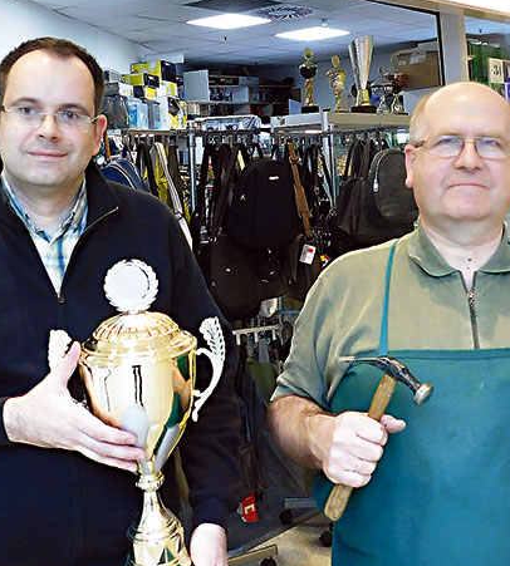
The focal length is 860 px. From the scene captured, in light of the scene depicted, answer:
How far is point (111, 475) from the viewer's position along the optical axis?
1362 mm

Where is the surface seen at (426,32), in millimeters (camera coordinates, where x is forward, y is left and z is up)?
(10854, -2186, 3203)

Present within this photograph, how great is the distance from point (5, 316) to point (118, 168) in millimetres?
1636

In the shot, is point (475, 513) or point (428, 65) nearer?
point (475, 513)

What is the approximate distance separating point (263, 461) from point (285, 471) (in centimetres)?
10

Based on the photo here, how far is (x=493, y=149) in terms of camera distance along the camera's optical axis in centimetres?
145

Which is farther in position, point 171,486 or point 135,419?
point 171,486

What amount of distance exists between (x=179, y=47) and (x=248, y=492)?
858 cm

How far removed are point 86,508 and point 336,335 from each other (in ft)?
1.66

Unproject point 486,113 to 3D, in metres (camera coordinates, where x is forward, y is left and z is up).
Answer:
(1.45, -0.39, 0.29)

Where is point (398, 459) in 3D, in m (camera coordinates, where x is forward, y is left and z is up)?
(1.37, -0.23, -0.28)

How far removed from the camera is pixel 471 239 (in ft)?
4.80

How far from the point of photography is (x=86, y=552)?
1.34 m

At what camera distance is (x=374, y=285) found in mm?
1503

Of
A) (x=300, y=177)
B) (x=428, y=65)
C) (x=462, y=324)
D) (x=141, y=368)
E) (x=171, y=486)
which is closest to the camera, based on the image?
(x=141, y=368)

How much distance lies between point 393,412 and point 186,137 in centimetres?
250

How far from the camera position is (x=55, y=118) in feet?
4.24

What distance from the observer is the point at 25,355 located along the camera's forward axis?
131 cm

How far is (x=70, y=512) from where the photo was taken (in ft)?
4.35

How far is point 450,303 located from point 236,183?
2.10 metres

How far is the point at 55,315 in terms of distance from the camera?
1.33 m

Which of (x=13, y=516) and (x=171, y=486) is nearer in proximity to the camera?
(x=13, y=516)

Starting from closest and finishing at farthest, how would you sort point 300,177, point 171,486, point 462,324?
point 462,324 < point 171,486 < point 300,177
